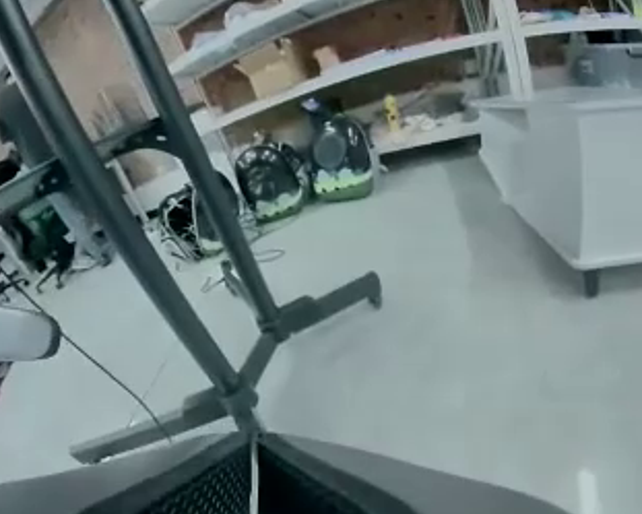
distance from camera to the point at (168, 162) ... 2692 millimeters
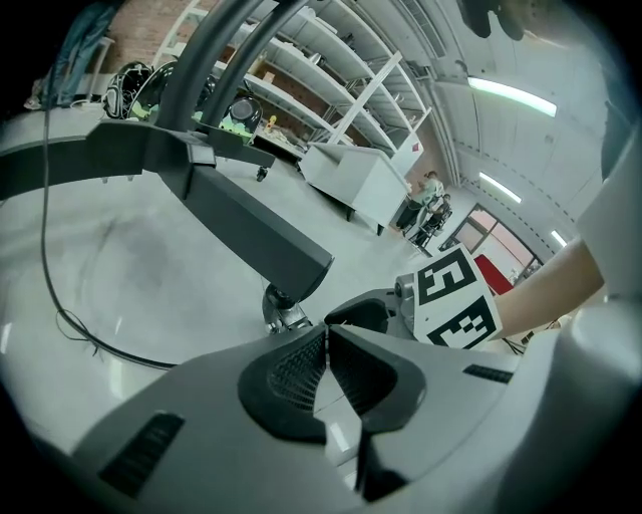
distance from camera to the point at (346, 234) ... 672 millimeters
